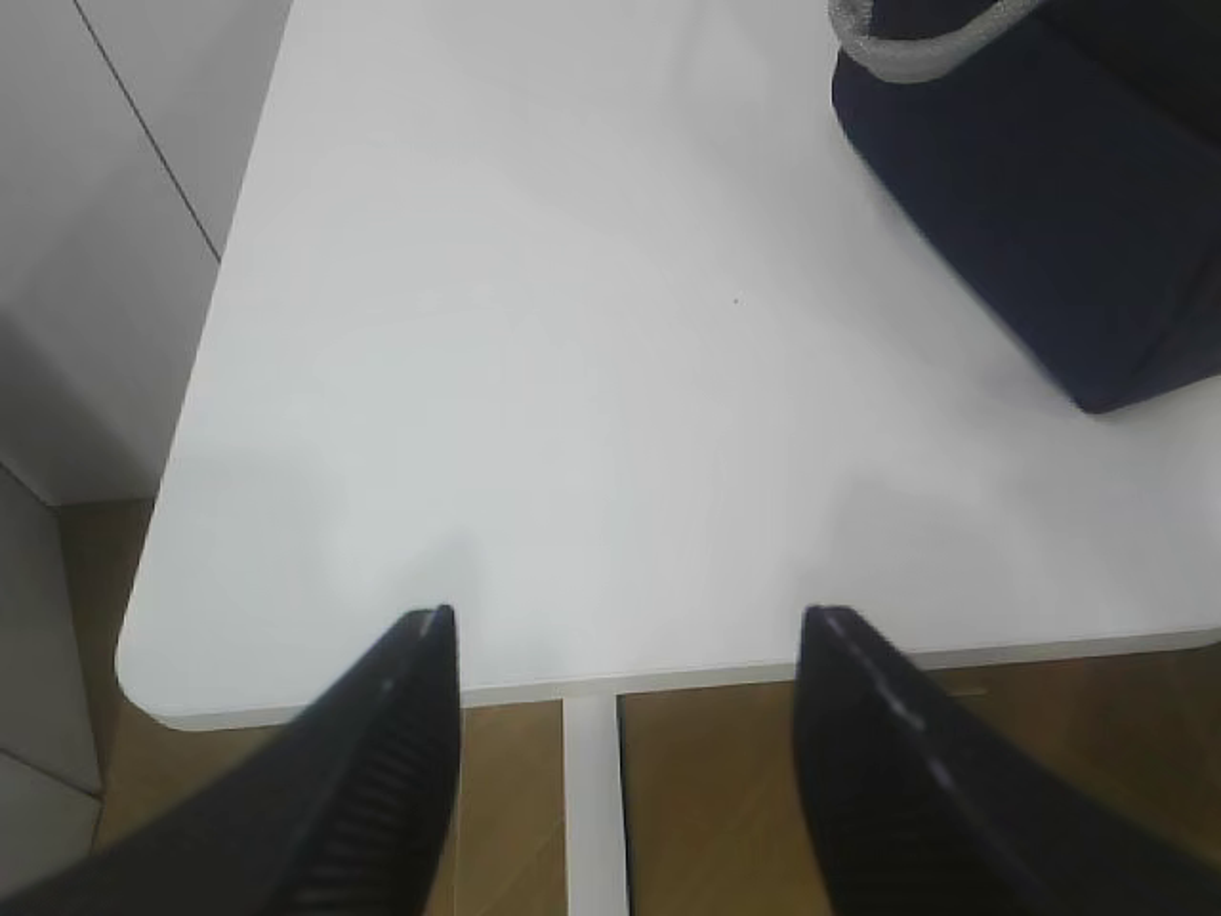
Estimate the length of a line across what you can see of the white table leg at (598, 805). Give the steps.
Real size ≈ 4.9 cm
Edges: (565, 807), (620, 804)
Size in the image = √((620 - 565)² + (807 - 804)²) = 55 px
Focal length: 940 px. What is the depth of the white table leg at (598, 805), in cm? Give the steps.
Depth = focal length × real size / size in the image = 940 × 4.9 / 55 = 83.7 cm
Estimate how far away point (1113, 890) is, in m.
0.063
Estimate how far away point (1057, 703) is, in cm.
96.2
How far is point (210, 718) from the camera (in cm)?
35.6
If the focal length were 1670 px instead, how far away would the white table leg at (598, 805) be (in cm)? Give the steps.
Depth = focal length × real size / size in the image = 1670 × 4.9 / 55 = 148.8 cm
